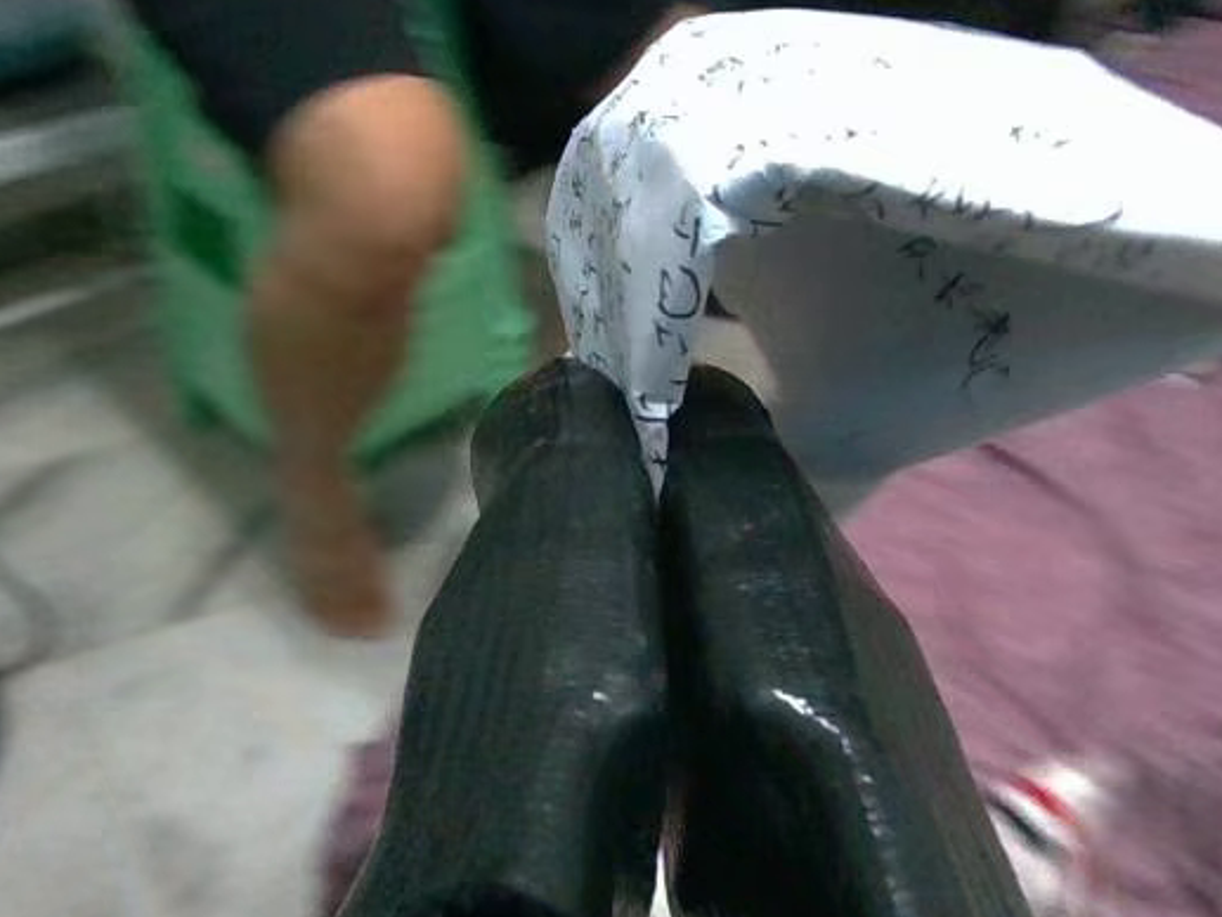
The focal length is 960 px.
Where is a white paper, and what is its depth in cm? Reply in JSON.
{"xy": [963, 176], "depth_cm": 6.6}
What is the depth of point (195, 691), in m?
0.90
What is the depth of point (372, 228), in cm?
64.8
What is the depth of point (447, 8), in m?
0.88
